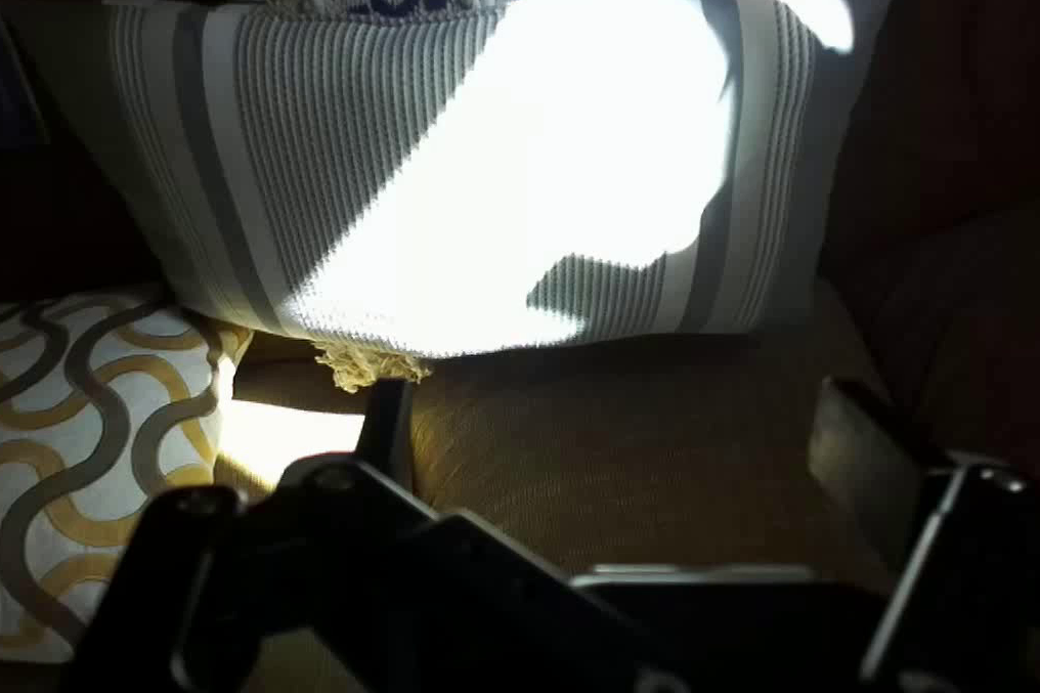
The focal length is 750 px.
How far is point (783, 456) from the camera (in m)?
0.729
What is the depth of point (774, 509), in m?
0.691
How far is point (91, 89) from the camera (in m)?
0.558
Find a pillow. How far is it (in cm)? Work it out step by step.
Location: (527, 174)
Endpoints: (115, 184), (839, 145)
Span in the image = sqrt((839 - 115)**2 + (184 - 145)**2) = 725 px
True span ~ 57.1 cm
Distance = focal length * true span / span in the image = 750 * 57.1 / 725 = 59.1 cm
